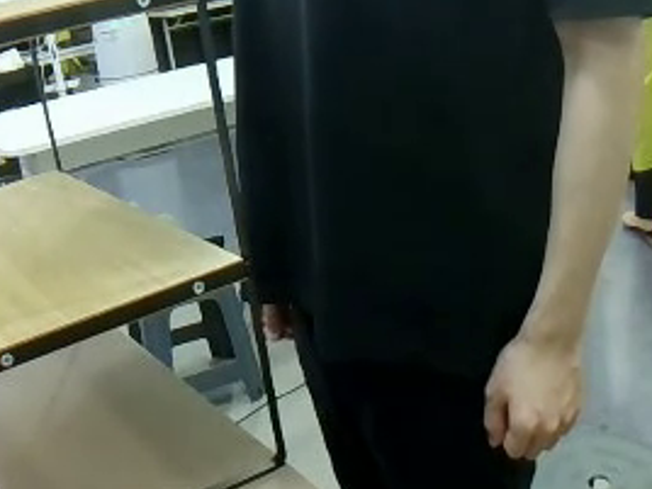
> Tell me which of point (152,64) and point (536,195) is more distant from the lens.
point (152,64)
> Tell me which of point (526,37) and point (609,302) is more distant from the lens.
point (609,302)
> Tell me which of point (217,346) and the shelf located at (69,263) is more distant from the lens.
point (217,346)
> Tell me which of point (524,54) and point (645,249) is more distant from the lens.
point (645,249)
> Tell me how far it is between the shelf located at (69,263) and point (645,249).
~2.59 meters
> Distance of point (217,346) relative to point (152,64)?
~3.65 meters
